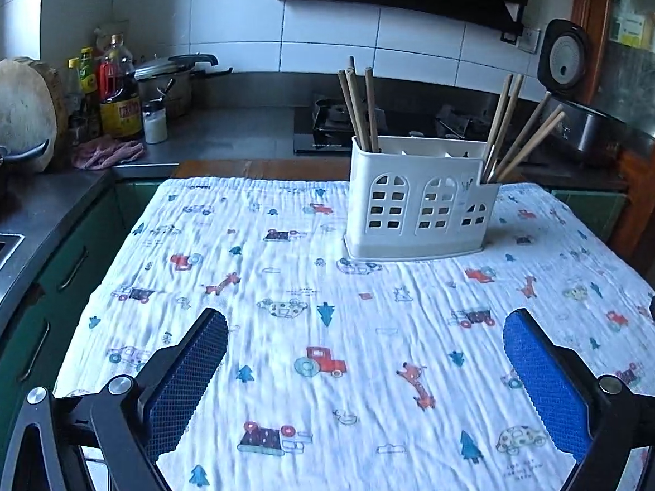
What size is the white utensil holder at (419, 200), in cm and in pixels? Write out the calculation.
True span: about 15.6 cm
Opposite edges: (419, 259), (426, 138)
Span in the image = sqrt((426 - 419)^2 + (259 - 138)^2) = 121 px
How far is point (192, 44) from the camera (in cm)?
97.0
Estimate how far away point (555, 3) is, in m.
1.093
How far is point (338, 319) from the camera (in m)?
0.338
